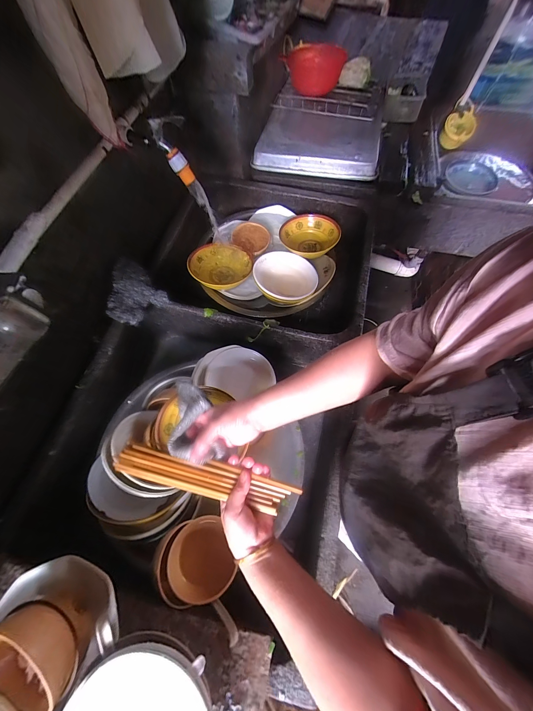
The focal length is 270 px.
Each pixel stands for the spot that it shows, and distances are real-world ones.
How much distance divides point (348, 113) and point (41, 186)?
0.959m

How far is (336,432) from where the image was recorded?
0.532m

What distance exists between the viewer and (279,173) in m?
0.843

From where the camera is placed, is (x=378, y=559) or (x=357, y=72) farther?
(x=357, y=72)

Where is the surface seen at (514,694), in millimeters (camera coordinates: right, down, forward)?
(134, 183, 143)

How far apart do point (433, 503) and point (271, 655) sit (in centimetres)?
35.5

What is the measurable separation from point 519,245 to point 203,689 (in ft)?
1.727

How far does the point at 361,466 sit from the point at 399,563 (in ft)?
0.321

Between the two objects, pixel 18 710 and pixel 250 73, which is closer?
pixel 18 710

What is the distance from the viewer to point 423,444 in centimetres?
23.8

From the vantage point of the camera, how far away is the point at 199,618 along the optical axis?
1.265ft

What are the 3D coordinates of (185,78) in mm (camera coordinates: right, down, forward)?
(-195, -669, 641)

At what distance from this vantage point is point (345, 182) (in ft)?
2.694

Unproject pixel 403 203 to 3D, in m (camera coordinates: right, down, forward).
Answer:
(0.422, -0.469, 0.818)

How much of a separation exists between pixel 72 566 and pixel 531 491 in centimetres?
54.6

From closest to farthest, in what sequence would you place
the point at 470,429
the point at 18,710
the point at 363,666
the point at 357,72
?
1. the point at 470,429
2. the point at 363,666
3. the point at 18,710
4. the point at 357,72

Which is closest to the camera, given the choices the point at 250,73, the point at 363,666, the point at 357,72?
the point at 363,666

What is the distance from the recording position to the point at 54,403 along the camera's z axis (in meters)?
0.520

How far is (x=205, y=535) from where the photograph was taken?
0.486m

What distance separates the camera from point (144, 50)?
418mm

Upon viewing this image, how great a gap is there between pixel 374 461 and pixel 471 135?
1374mm

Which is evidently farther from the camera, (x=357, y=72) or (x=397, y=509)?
(x=357, y=72)

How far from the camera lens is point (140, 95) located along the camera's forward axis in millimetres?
571
